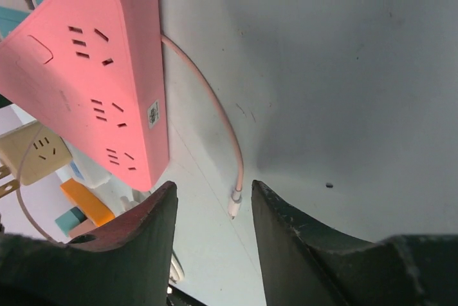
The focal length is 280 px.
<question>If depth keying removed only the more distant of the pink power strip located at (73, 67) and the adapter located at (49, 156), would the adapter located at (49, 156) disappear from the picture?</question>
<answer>yes</answer>
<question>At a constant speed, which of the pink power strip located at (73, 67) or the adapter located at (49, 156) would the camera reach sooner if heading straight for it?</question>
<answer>the pink power strip</answer>
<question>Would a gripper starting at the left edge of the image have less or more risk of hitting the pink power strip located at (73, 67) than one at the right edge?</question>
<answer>more</answer>
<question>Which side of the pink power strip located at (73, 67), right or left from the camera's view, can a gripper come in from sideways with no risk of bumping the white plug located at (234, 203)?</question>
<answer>left</answer>
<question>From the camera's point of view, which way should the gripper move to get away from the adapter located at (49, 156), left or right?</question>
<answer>right</answer>
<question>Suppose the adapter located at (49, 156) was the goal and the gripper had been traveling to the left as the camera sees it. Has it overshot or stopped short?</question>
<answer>stopped short</answer>
